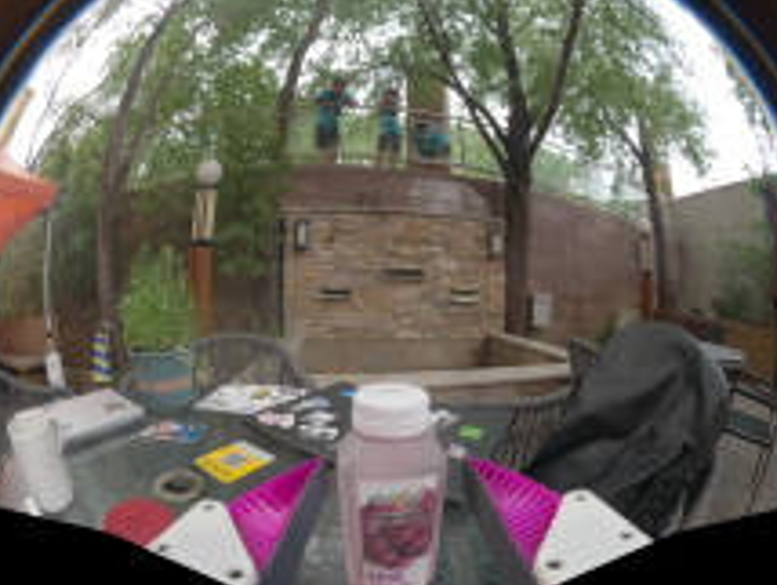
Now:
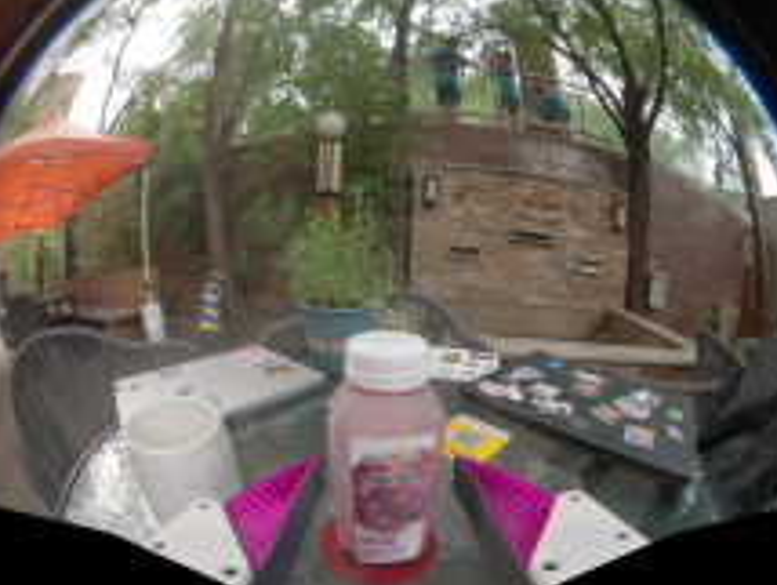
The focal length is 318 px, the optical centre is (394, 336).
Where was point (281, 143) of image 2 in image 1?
[166, 189]
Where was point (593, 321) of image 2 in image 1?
[473, 348]
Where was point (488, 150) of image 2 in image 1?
[360, 191]
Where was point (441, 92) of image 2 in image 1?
[320, 135]
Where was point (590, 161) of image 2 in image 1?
[466, 193]
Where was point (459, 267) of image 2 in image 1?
[330, 308]
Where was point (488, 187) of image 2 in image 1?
[358, 227]
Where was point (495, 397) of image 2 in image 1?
[268, 426]
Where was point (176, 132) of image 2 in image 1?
[80, 174]
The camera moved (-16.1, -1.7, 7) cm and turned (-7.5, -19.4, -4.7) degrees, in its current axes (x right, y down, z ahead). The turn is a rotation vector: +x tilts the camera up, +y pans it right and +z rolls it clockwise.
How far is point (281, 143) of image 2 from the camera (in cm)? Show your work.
In image 1: (166, 189)
Lens distortion: too large to triangulate
Estimated depth ~ 236.6 cm
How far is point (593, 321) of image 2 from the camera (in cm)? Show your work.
In image 1: (473, 348)
Lens distortion: too large to triangulate
Estimated depth ~ 306.4 cm
